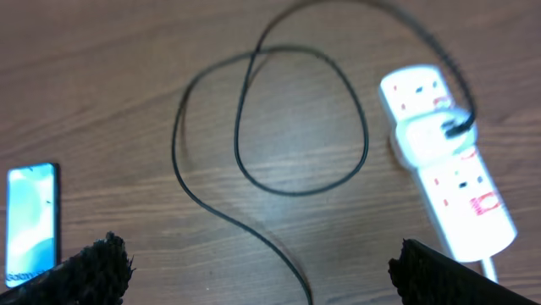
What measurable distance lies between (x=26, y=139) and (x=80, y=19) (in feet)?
0.640

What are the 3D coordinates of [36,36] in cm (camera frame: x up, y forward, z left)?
(18.1, 41.8, 36.3)

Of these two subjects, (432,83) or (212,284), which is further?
(212,284)

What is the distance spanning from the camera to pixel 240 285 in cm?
32.0

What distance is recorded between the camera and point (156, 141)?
362 mm

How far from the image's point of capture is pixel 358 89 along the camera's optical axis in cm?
33.4

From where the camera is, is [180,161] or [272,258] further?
[180,161]

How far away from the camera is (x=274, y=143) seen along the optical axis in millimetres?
339

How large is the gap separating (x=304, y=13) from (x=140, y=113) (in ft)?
0.842

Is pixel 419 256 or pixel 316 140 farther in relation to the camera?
pixel 316 140

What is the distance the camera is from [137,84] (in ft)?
1.244

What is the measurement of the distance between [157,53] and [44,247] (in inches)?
11.73

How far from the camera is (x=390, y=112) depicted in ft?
1.004

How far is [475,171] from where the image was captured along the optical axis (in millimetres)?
279

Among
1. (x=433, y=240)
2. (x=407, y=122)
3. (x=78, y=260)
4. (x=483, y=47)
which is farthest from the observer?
(x=483, y=47)

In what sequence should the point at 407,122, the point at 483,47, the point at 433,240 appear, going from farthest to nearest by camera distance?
the point at 483,47 → the point at 433,240 → the point at 407,122

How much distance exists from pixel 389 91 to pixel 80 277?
31.0 centimetres

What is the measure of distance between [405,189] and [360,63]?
0.160 meters

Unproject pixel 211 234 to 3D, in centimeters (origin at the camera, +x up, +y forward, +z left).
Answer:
(-9.9, 33.3, 7.2)

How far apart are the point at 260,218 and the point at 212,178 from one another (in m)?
0.078

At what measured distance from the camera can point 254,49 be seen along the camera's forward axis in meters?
0.362

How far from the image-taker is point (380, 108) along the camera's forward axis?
327 millimetres

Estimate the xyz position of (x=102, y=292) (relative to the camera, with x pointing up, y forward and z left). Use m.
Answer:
(-0.042, 0.081, 0.050)
